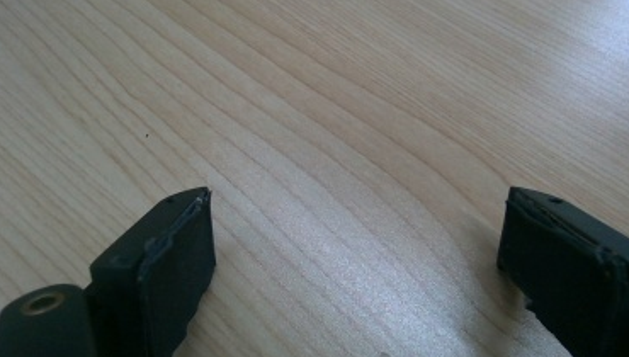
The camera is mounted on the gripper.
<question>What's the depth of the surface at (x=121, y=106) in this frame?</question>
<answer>13.4 cm</answer>
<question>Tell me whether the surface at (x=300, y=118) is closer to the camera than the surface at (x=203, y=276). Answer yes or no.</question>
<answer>no</answer>
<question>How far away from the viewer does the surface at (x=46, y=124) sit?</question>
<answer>13.1 cm</answer>
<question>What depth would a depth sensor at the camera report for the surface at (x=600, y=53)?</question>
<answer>13.9 cm</answer>
